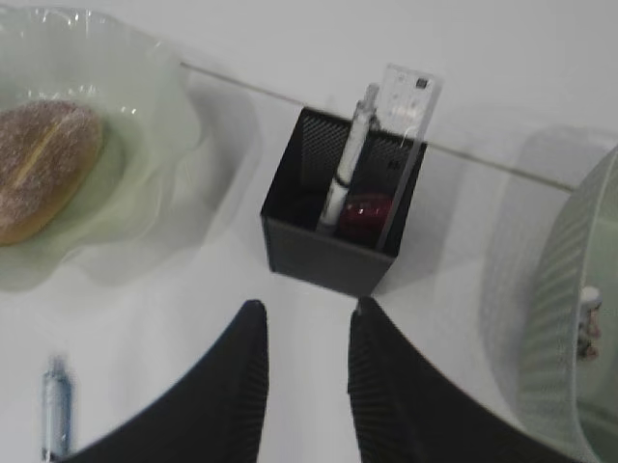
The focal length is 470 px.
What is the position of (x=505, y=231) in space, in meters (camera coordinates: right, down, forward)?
(0.144, 0.014, 0.352)

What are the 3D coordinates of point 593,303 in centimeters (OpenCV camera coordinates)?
(18.5, 5.9, 31.2)

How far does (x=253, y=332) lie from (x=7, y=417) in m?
0.28

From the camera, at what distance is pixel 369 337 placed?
9.5 centimetres

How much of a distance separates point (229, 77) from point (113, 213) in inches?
5.85

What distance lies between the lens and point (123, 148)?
0.37 meters

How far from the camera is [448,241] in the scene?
0.35 m

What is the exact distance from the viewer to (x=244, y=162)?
1.216 feet

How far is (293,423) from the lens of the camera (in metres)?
0.30

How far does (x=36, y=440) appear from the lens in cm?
29.0

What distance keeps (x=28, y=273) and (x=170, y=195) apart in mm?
105

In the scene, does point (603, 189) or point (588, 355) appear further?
point (588, 355)

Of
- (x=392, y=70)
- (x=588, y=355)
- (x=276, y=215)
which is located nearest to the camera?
(x=392, y=70)

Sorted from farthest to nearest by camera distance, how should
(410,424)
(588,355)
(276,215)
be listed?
1. (588,355)
2. (276,215)
3. (410,424)

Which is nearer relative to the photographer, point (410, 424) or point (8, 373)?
point (410, 424)

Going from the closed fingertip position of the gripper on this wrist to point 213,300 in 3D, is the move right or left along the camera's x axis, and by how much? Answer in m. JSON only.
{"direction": "left", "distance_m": 0.065}

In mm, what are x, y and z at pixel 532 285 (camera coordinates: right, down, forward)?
(156, 51, 337)

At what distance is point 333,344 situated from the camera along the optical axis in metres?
0.32

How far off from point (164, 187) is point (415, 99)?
200mm

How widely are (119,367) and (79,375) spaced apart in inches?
0.97

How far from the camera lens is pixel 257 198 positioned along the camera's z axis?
35.8cm

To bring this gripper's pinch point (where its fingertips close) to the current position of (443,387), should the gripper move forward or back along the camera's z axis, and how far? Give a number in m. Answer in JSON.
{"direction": "back", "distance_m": 0.042}

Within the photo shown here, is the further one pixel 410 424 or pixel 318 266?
pixel 318 266

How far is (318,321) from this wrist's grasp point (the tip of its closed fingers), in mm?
207

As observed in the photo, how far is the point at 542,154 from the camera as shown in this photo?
380mm

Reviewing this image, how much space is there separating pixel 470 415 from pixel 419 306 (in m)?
0.27

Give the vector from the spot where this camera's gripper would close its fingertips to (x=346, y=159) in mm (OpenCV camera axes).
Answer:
(21, -56, 145)
